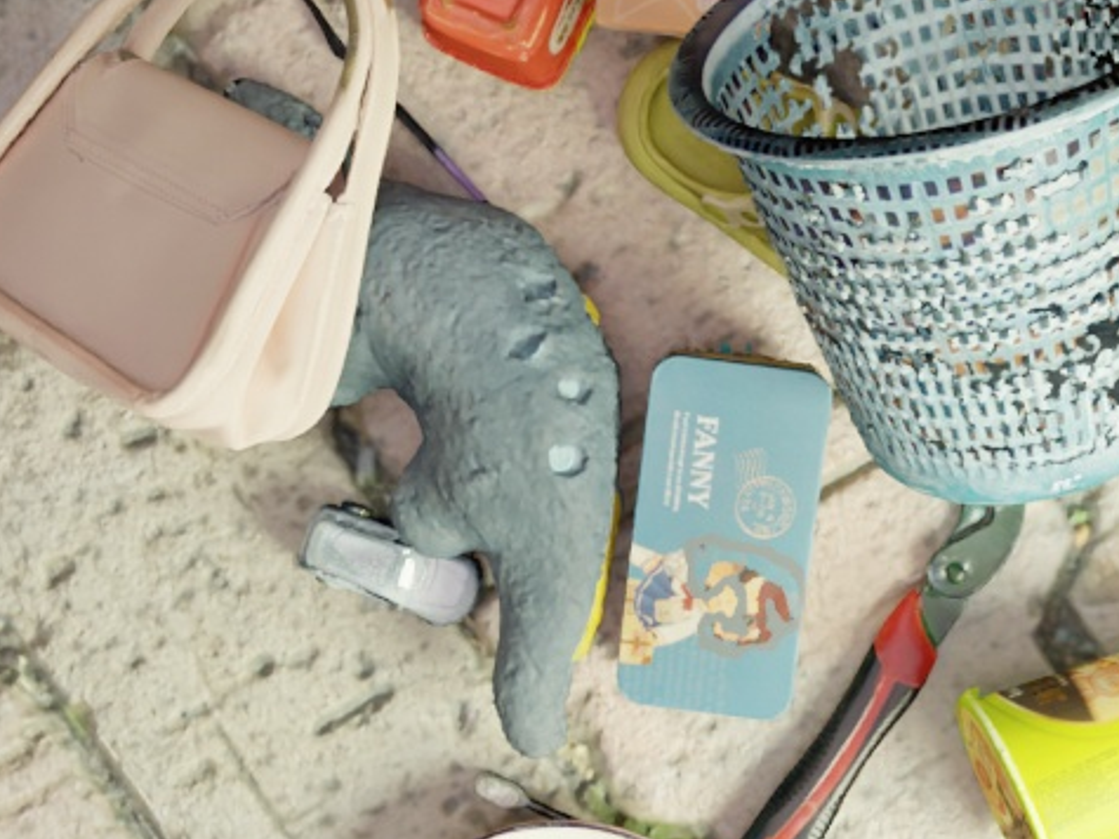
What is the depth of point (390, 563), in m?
1.035
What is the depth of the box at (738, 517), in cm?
101.9
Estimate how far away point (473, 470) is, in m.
0.969
